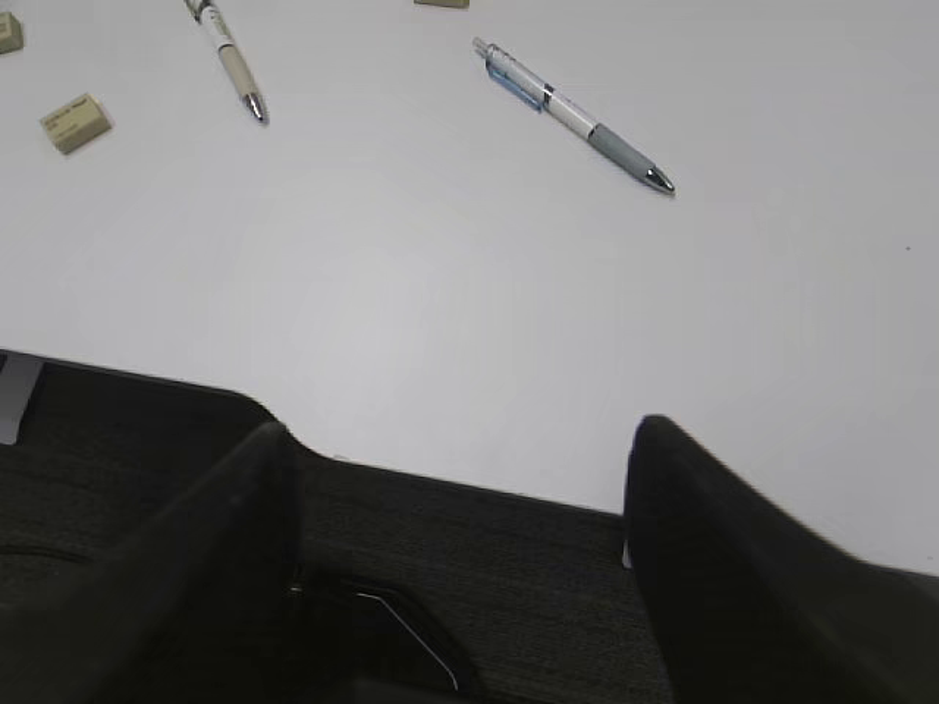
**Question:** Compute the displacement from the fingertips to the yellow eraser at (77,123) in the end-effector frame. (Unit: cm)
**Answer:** left 21.5 cm, up 0.6 cm, forward 33.1 cm

